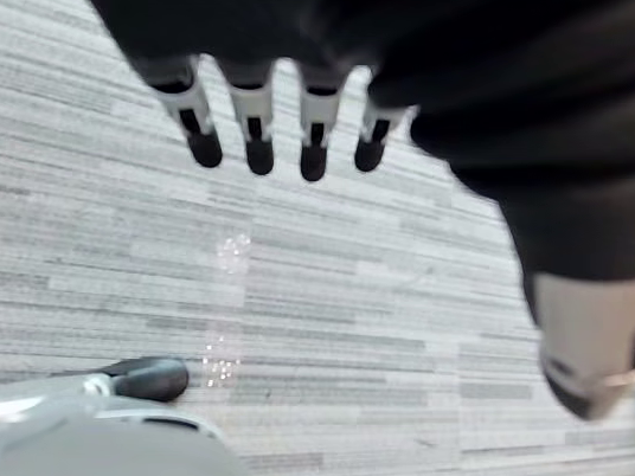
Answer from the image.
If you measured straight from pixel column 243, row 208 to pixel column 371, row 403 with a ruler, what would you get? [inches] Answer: 17.2
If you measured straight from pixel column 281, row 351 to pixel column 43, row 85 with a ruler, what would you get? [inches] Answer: 22.9
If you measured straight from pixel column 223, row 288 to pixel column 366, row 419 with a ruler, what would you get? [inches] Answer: 14.2
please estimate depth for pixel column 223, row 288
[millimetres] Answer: 606
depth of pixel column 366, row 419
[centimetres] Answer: 65.6
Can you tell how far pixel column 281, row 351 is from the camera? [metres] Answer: 0.622
